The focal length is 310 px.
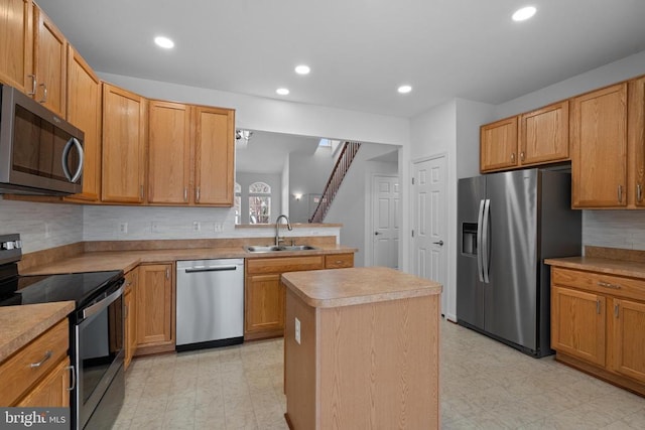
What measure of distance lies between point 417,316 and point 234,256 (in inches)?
77.3

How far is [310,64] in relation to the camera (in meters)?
2.99

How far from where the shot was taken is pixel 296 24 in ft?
7.77

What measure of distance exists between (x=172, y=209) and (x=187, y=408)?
2.02m

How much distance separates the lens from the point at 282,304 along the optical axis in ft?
10.6

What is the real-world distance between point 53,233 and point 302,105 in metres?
2.87

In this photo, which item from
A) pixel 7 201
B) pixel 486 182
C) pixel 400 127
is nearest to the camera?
pixel 7 201

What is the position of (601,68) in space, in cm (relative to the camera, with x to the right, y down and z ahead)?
(270, -142, 301)

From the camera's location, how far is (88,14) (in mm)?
2260

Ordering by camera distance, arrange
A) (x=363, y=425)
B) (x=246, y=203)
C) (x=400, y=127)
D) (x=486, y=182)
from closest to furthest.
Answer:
(x=363, y=425)
(x=486, y=182)
(x=400, y=127)
(x=246, y=203)

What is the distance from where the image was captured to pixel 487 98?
12.5 feet

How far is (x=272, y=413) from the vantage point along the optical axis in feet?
6.73

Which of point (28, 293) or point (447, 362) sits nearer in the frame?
point (28, 293)

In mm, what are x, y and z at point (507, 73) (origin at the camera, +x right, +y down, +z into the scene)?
(1868, -1435, 3139)

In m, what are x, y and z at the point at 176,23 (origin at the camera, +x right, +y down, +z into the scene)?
(-1.10, -1.45, 2.36)

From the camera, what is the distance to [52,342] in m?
1.24

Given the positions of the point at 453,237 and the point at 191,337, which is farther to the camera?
the point at 453,237

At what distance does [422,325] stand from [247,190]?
9.47m

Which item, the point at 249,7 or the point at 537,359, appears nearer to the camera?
the point at 249,7

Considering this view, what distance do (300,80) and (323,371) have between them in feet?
9.37

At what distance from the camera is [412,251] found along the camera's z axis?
4.45m

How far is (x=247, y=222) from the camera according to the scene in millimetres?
10461

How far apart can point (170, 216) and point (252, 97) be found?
168 centimetres
